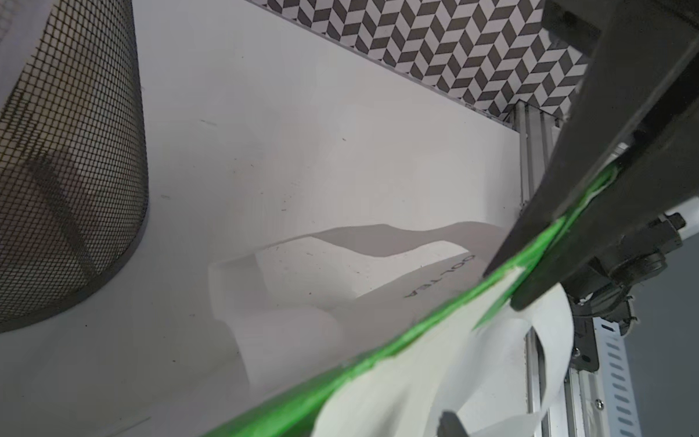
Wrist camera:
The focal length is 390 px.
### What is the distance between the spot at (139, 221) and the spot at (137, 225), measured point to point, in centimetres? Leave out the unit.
0.3

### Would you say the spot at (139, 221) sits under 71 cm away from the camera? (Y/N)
Y

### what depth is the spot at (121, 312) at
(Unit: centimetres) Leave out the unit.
31.2

